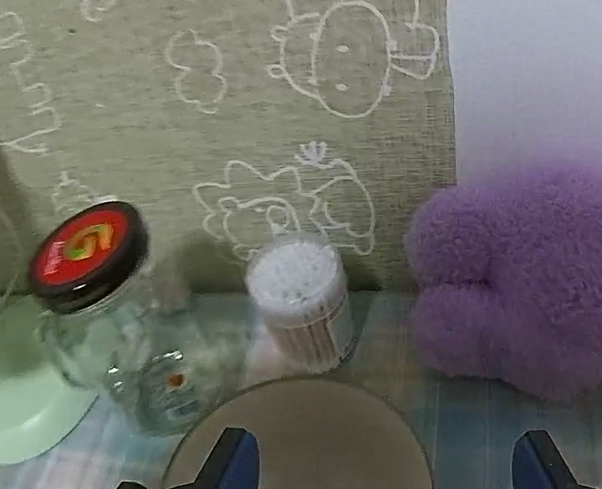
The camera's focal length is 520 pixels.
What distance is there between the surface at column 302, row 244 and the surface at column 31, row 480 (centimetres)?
26.5

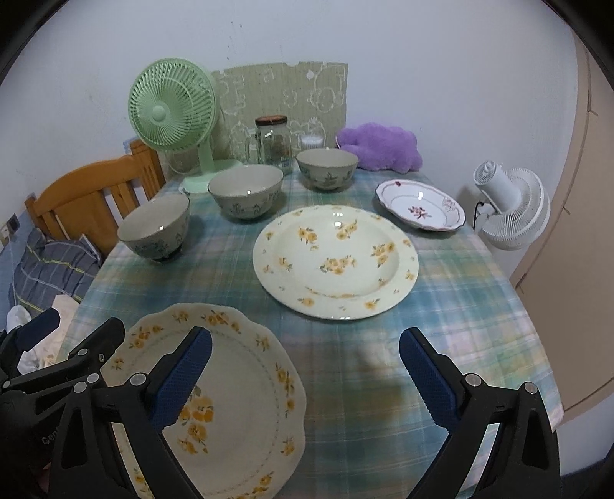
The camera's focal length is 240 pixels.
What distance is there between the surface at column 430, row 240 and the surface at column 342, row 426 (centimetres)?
31.4

